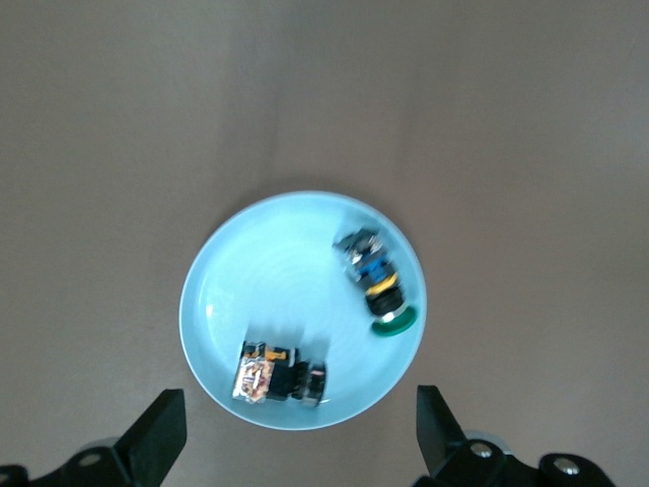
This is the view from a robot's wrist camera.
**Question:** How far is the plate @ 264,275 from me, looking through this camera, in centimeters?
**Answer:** Around 30 centimeters

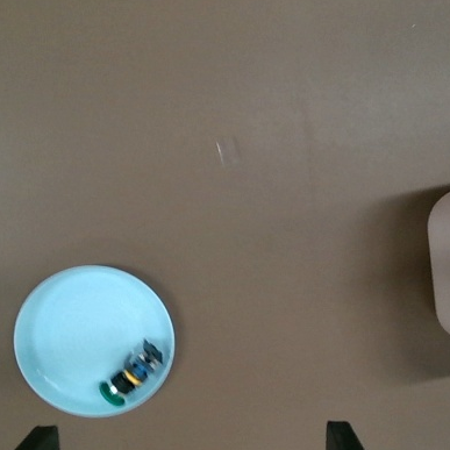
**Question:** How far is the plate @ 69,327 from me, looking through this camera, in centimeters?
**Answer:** Around 54 centimeters

